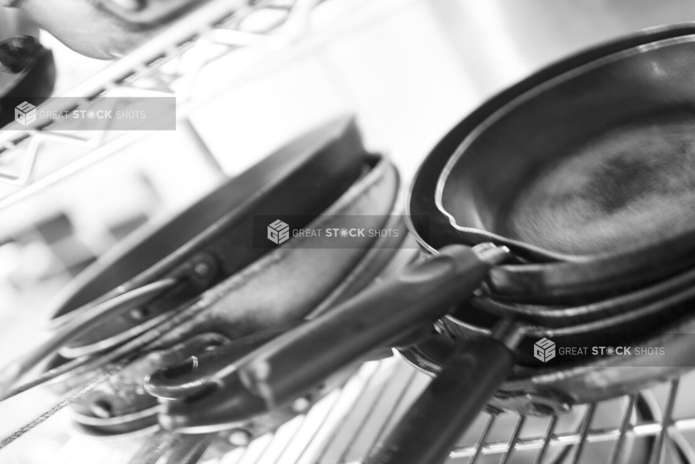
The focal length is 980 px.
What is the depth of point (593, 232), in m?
0.603
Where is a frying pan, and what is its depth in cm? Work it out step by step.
Position in the image: (255, 298)
Endpoints: (78, 420), (398, 186)
Size in pixels = √((398 - 78)² + (420 - 186)²) = 396 px
True size ≈ 26.0 cm
Distance from the camera = focal length × true size / size in pixels = 980 × 26.0 / 396 = 64.3 cm
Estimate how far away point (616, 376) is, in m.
0.482
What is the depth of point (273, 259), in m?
0.634
